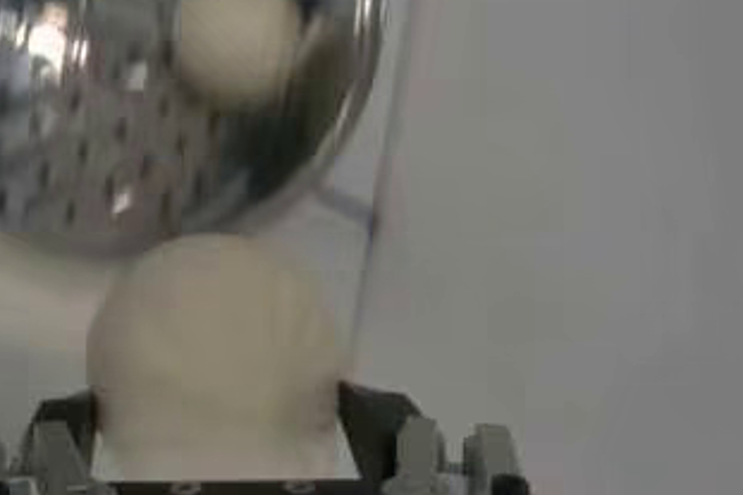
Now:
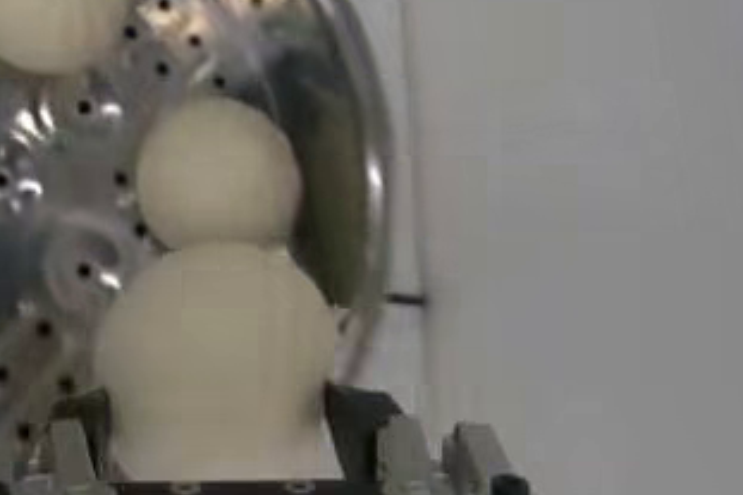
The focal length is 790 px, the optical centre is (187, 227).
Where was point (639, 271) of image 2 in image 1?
[553, 214]
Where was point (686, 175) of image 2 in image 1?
[609, 142]
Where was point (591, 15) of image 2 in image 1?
[567, 4]
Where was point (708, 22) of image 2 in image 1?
[656, 22]
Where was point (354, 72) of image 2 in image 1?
out of view
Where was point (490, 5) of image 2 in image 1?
out of view
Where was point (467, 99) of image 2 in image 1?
[450, 60]
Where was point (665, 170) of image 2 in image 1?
[594, 136]
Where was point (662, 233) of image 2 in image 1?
[580, 185]
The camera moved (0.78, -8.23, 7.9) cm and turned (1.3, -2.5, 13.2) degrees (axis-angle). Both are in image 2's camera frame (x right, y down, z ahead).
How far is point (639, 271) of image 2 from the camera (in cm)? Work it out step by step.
Match in image 1: (553, 214)
Lens distortion: small
Without the rotation = (553, 214) rotated by (-1.3, 2.5, -13.2) degrees = (584, 143)
Shift in y = 143 − 271 = -128 px
Pixels from centre = 143 − 227 = -84 px
Depth = (focal length × move down − pixels from centre × move ahead) / shift = (790 × (-8.23) − (-84) × 7.9) / (-128) = (-6501.7 − (-663.6)) / (-128) = -5838.1 / (-128) = 45.6 cm
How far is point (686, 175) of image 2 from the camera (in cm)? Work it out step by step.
Match in image 1: (609, 142)
Lens distortion: small
Without the rotation = (609, 142) rotated by (-1.3, 2.5, -13.2) degrees = (623, 58)
Shift in y = 58 − 175 = -117 px
Pixels from centre = 58 − 227 = -169 px
Depth = (focal length × move down − pixels from centre × move ahead) / shift = (790 × (-8.23) − (-169) × 7.9) / (-117) = (-6501.7 − (-1335.1)) / (-117) = -5166.6 / (-117) = 44.2 cm
